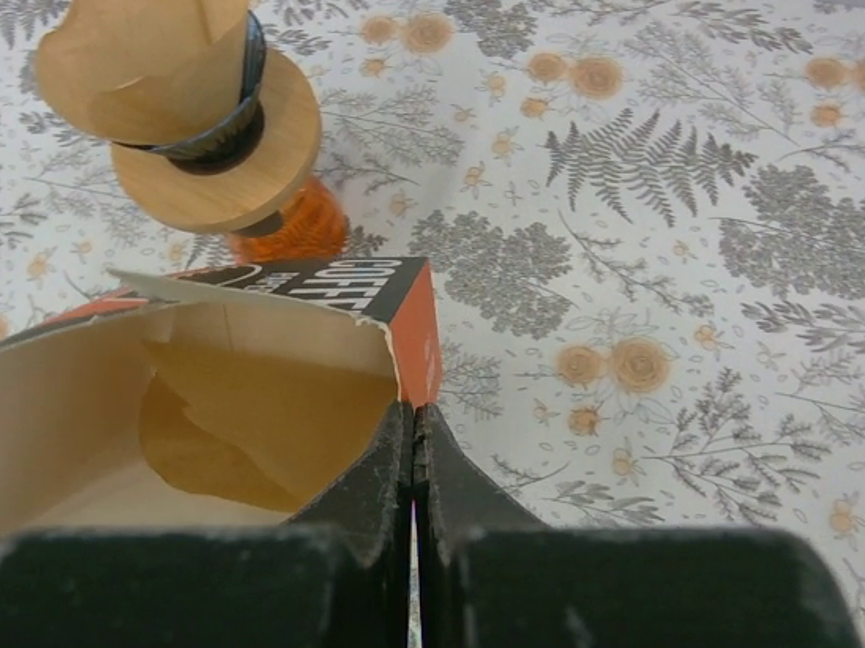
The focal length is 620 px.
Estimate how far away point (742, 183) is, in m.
0.459
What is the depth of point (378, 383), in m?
0.157
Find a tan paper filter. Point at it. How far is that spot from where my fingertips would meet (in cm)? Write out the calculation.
Where the fingertips would meet: pixel (413, 417), depth ≈ 14.9 cm
Tan paper filter: pixel (149, 93), depth ≈ 26.3 cm
Forward = object depth − fingertip depth = 26.3 − 14.9 = 11.4 cm
Right of the fingertips ≈ -11.5 cm
Down from the fingertips ≈ -12.5 cm
Straight-line distance = √(forward² + right² + down²) = √(11.4² + (-11.5)² + (-12.5)²) = 20.5 cm
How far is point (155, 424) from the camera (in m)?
0.182
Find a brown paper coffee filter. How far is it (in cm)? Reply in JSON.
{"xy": [198, 464], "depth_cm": 17.6}
